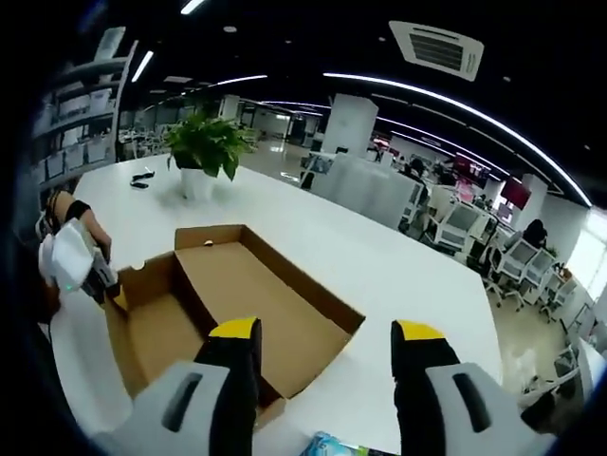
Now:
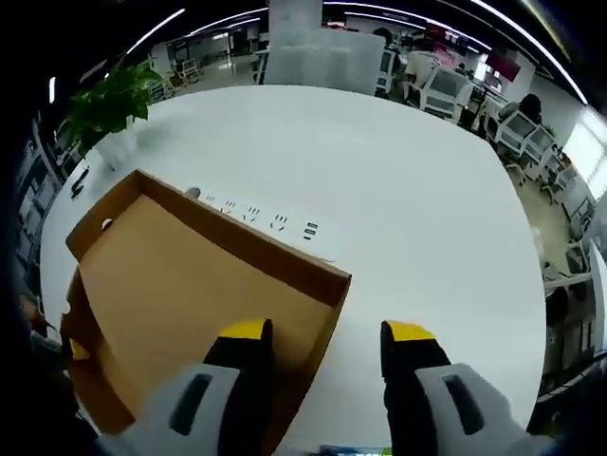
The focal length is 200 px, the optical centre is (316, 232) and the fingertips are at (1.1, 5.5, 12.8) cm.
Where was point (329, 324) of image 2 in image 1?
[342, 342]
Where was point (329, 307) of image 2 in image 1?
[346, 333]
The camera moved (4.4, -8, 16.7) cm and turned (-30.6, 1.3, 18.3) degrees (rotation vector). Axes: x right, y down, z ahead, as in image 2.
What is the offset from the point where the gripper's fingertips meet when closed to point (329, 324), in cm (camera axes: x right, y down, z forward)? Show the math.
Same point in image 1: (342, 342)
Lens distortion: too large to triangulate
Depth by eye: about 12.0 cm
Right of the camera: about 0.8 cm
Down from the camera: about 5.9 cm
From the fingertips = (right, down, depth) - fingertips = (0.8, 5.9, 12.0) - (1.1, 5.5, 12.8) = (-0.3, 0.4, -0.8) cm
If I closed now, would that point be between the fingertips? yes
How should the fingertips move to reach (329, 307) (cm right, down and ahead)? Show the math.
Same point in image 1: (346, 333)
Lens distortion: too large to triangulate
Depth by eye: about 14.0 cm
Right of the camera: about 0.9 cm
Down from the camera: about 5.5 cm
From the fingertips = (right, down, depth) - fingertips = (0.9, 5.5, 14.0) - (1.1, 5.5, 12.8) = (-0.2, 0.0, 1.2) cm
If I closed now, would that point be between the fingertips? maybe
